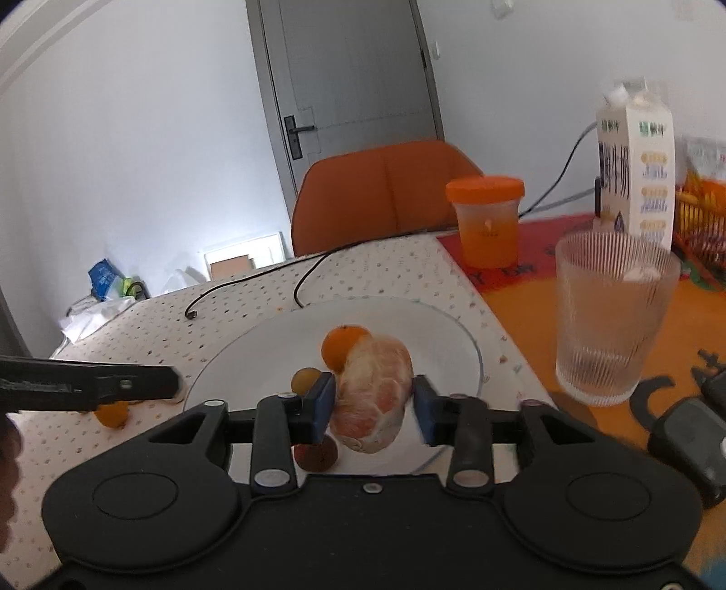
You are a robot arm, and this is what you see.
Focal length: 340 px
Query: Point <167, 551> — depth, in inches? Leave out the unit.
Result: 1.3
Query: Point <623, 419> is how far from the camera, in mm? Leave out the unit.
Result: 168
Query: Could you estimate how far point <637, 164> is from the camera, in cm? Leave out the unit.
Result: 23.8
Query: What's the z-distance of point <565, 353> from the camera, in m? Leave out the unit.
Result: 0.201
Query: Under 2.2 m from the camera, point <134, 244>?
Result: yes
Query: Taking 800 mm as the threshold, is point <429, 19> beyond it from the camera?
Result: yes
